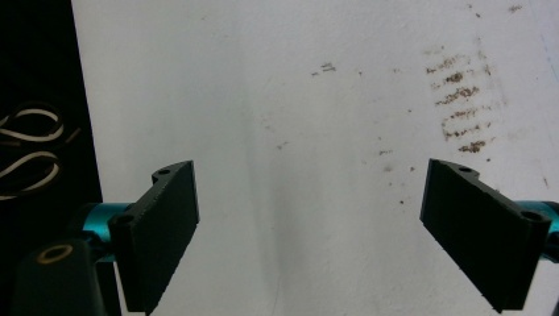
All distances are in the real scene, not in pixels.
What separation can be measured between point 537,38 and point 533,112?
0.048 m

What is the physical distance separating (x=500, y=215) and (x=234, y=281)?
15.2 centimetres

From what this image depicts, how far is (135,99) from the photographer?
0.193 metres

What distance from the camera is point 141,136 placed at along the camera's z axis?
191mm

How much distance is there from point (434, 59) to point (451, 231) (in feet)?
0.451

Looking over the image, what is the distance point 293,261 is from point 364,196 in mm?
60

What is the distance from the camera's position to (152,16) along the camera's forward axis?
0.195m

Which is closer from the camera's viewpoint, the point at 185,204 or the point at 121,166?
the point at 185,204

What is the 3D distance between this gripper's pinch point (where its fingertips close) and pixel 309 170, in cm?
7.1

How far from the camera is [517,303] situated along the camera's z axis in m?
0.069

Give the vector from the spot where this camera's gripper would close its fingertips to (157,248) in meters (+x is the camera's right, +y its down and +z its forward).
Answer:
(-0.039, 0.016, -0.040)

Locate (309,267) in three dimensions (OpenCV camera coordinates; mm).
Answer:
(19, 69, 178)

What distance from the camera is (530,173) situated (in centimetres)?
17.6

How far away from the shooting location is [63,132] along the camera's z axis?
11.90 inches

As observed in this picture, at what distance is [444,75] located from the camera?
0.183 meters

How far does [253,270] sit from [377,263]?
0.077m

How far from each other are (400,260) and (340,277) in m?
0.038

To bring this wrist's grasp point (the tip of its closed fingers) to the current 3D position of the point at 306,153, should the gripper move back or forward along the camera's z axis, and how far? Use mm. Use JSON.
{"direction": "forward", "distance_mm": 72}

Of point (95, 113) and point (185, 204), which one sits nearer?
point (185, 204)

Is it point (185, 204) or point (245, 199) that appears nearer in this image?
point (185, 204)

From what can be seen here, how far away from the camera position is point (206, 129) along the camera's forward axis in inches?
7.44

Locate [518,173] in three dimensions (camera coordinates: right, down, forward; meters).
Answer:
(0.148, 0.010, 0.176)

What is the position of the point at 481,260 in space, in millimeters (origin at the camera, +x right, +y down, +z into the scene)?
(55, 28, 76)

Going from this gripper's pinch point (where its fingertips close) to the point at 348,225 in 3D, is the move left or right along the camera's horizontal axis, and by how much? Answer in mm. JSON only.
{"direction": "right", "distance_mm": 35}

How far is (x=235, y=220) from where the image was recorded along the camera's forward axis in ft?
0.600
